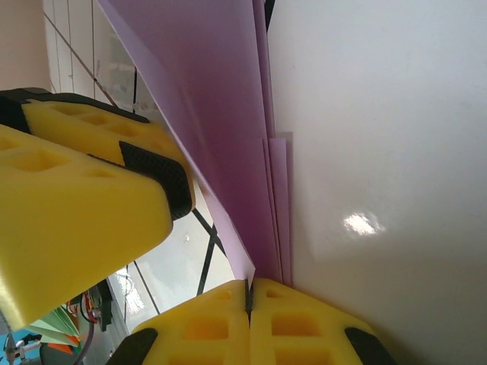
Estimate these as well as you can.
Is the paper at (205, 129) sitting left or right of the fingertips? Easy: left.
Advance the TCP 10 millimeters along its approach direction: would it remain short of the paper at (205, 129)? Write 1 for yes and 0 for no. 1
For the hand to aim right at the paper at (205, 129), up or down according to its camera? Camera frame says up.
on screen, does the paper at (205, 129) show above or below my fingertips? In the image, the paper at (205, 129) is above the fingertips.
